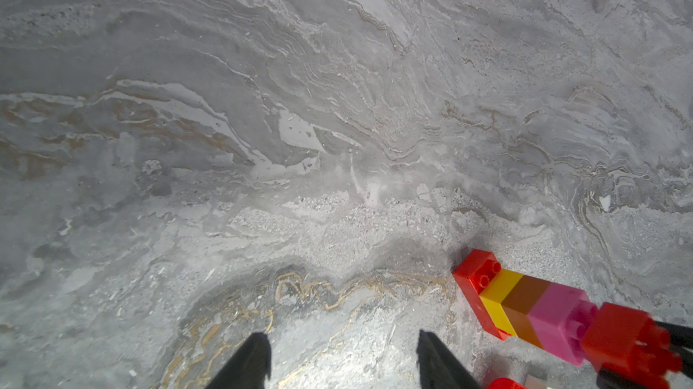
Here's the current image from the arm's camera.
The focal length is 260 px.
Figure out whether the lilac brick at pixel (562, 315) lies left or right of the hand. right
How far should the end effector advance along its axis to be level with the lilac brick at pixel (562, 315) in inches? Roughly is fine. 2
